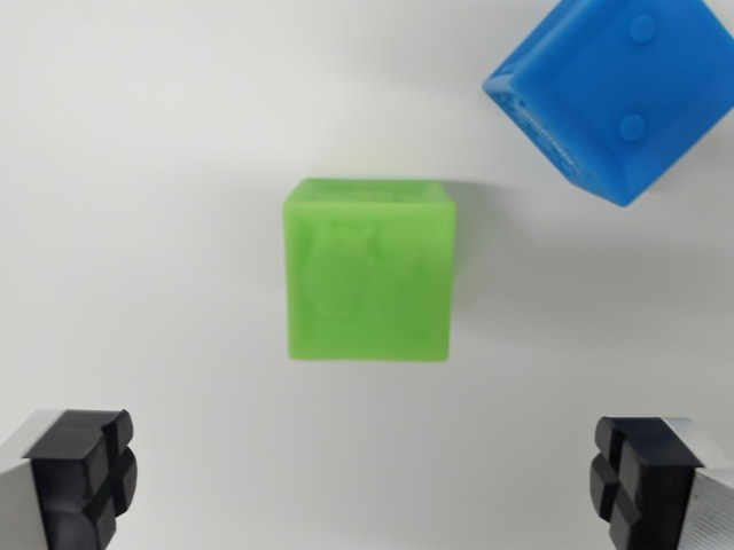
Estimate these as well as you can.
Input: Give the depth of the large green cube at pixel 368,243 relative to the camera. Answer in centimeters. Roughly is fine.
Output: 18 centimeters
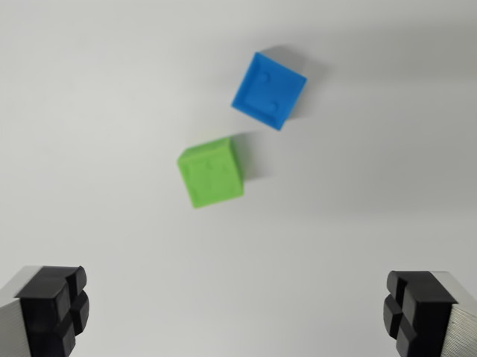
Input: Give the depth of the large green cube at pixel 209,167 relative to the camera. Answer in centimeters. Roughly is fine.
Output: 38 centimeters
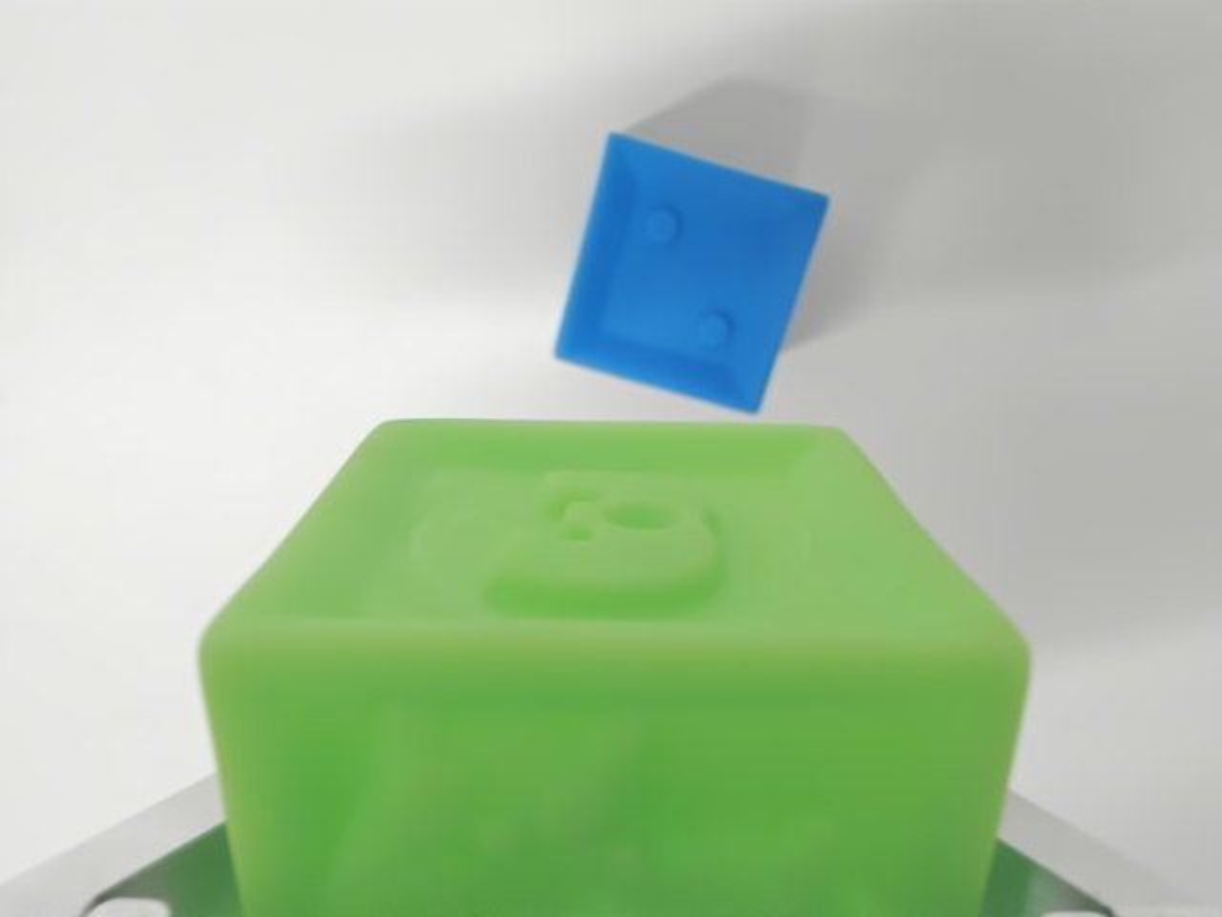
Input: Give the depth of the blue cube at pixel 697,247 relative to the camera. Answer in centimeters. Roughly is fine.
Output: 23 centimeters
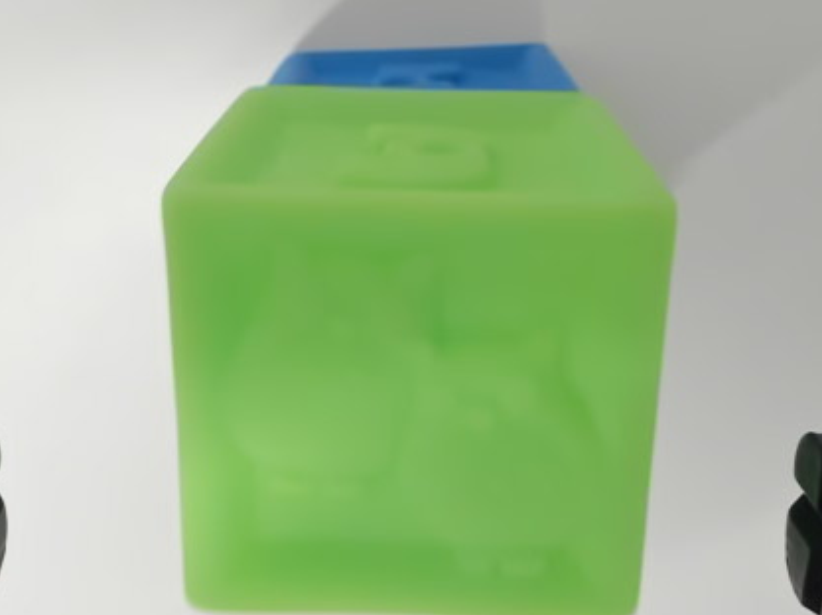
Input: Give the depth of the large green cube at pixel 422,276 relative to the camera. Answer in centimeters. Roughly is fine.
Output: 11 centimeters
